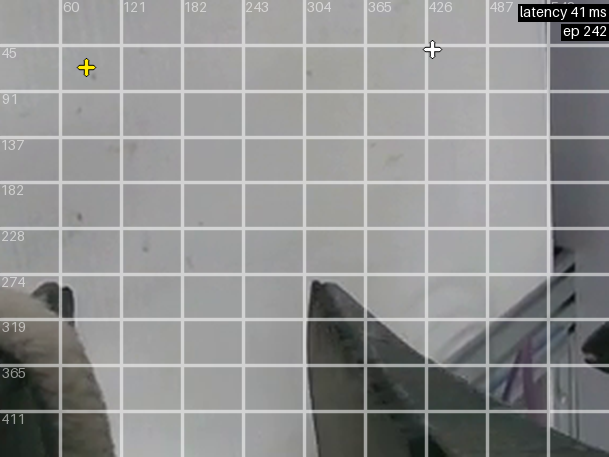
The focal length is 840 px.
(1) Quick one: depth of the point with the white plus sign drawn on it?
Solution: Depth: 54.7 cm.
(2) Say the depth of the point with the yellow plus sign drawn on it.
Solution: Somewhere near 35.7 cm.
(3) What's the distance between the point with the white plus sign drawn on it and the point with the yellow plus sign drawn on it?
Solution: Just about 26.3 cm.
